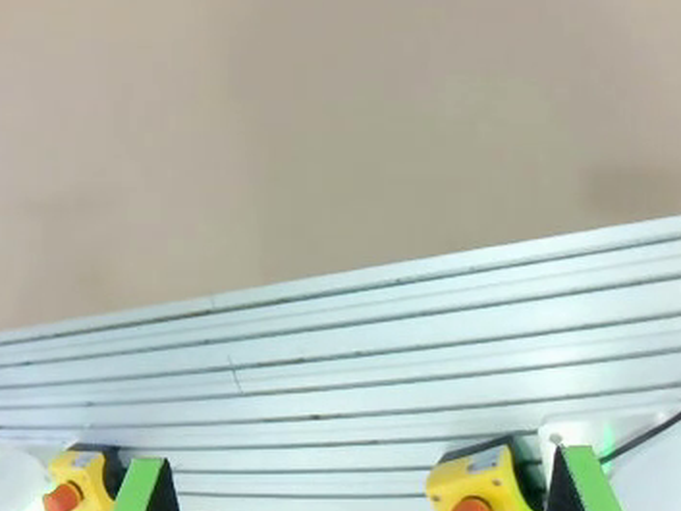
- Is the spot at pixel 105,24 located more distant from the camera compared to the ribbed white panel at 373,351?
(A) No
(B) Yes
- (A) No
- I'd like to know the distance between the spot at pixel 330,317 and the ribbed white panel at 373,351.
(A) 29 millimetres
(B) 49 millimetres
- (B) 49 millimetres
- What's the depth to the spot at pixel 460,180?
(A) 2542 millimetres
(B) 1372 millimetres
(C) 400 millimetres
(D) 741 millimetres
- (C) 400 millimetres
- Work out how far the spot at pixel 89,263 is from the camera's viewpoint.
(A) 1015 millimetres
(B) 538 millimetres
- (B) 538 millimetres
